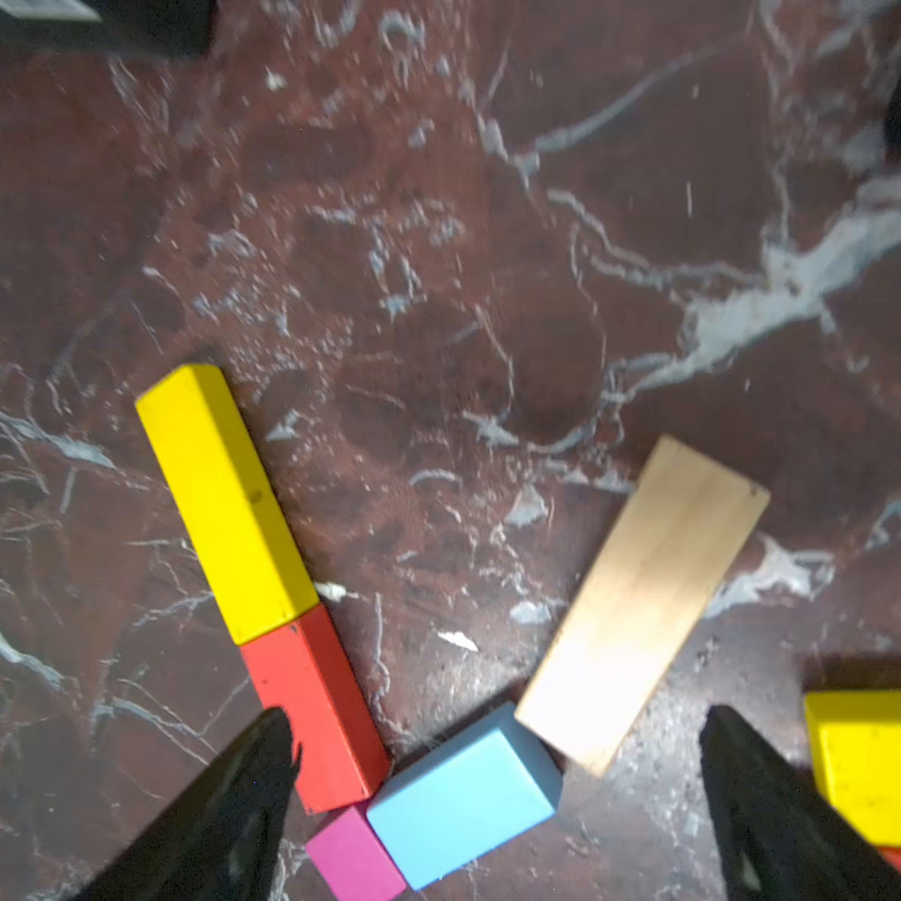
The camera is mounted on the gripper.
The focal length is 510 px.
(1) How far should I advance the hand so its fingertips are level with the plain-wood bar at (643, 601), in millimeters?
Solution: 43 millimeters
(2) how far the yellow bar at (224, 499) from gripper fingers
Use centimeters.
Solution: 12.8 centimeters
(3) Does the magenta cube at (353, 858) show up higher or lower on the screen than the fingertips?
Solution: Lower
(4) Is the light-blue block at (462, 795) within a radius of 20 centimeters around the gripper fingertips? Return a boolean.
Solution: True
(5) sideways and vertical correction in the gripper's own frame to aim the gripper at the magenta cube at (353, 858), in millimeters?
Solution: Left 49 millimeters, then down 107 millimeters
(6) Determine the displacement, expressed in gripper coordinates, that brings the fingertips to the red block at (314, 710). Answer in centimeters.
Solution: Left 6.2 centimeters, then down 6.5 centimeters, then forward 5.3 centimeters
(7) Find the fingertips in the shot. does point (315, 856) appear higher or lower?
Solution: Lower
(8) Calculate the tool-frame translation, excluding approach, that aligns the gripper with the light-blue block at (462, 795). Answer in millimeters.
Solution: Left 10 millimeters, then down 75 millimeters
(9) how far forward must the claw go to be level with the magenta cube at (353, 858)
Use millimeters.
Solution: 32 millimeters
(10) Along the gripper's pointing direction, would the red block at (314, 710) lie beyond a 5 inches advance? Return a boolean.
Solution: False
